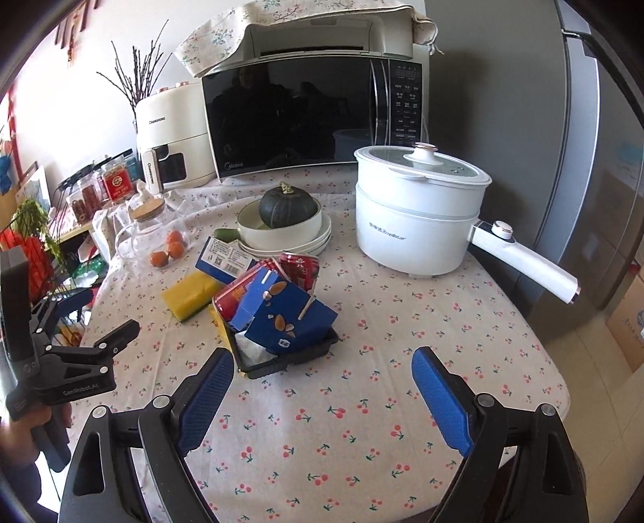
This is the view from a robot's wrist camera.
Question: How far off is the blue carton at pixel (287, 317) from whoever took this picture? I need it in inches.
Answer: About 9.6 inches.

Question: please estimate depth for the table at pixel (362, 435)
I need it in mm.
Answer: About 207 millimetres.

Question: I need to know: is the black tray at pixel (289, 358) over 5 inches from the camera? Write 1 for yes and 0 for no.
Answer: 1

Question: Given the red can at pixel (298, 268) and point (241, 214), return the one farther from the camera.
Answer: Point (241, 214).

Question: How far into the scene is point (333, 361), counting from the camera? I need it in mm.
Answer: About 277 millimetres.

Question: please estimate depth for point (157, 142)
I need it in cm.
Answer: About 42.1 centimetres.

